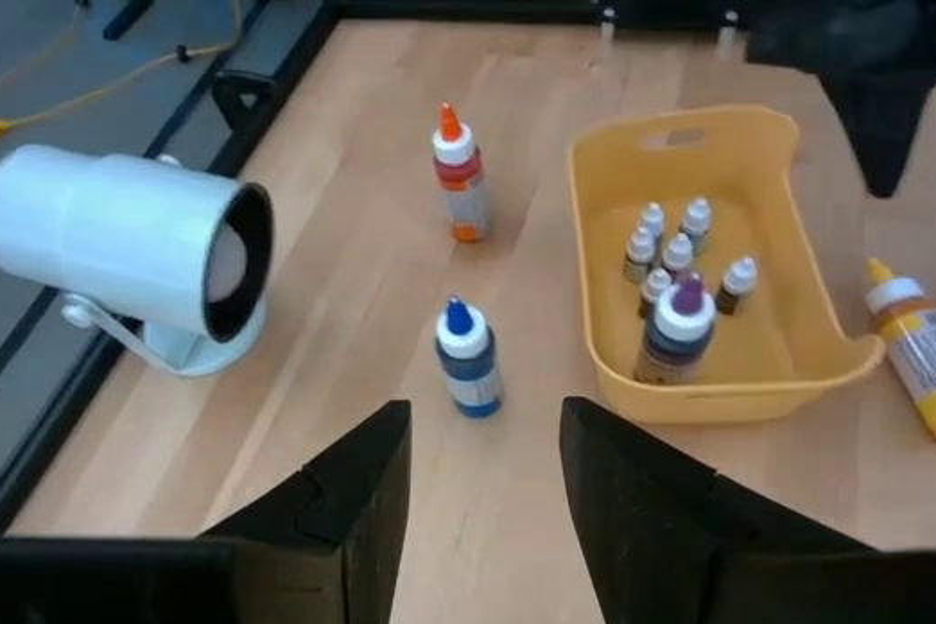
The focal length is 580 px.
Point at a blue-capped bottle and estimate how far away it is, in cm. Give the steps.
Position in the image: (463, 334)
Edge pixels: (440, 361), (495, 352)
Span in the image = √((495 - 440)² + (361 - 352)²) = 56 px
True span ≈ 3.1 cm
Depth = focal length × true span / span in the image = 580 × 3.1 / 56 = 32.1 cm
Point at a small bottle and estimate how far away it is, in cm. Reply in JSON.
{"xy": [737, 280], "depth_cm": 35.8}
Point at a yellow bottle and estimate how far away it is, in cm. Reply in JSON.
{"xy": [929, 357], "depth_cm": 32.5}
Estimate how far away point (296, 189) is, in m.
0.542
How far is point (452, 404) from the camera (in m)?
0.400
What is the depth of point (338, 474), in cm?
7.5
